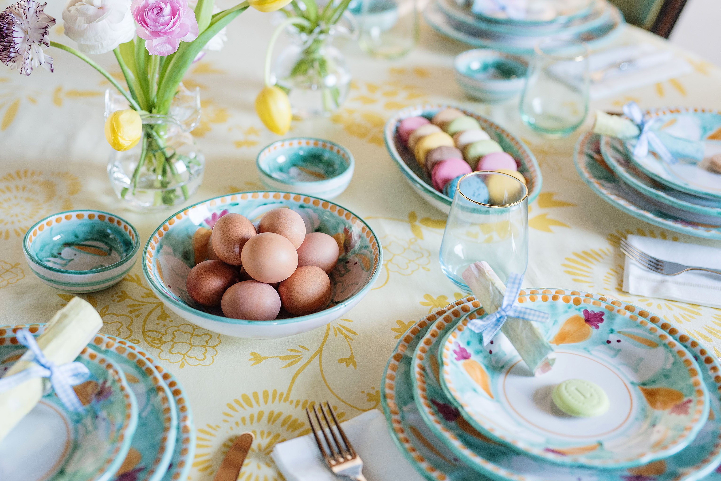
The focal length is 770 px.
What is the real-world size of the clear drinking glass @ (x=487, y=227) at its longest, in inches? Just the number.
4.5

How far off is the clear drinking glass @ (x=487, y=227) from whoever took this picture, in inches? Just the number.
27.7

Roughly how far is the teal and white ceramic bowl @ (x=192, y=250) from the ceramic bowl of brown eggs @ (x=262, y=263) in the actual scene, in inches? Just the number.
4.0

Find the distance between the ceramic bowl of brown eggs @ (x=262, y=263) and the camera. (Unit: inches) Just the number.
25.7

